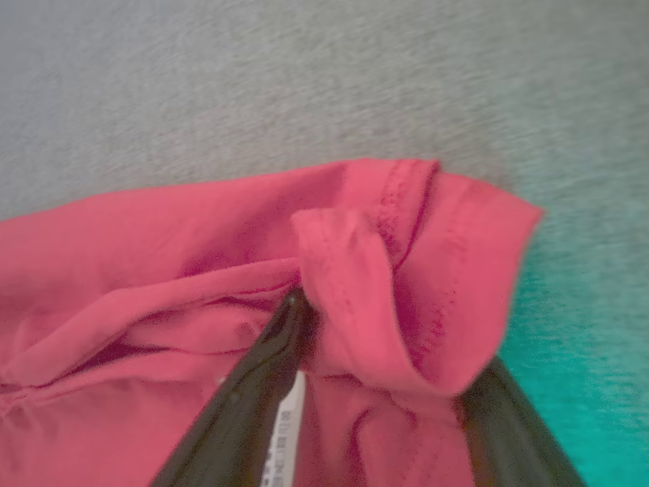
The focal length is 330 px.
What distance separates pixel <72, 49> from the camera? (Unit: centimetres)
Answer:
16.4 centimetres
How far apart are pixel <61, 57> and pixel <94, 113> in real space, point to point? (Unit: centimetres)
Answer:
4.5 centimetres
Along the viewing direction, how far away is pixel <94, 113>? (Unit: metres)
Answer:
0.151 metres
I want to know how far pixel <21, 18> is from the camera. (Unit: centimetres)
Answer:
20.5 centimetres
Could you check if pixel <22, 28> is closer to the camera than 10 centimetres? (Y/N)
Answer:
N
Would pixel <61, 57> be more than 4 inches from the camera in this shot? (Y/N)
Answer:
Y
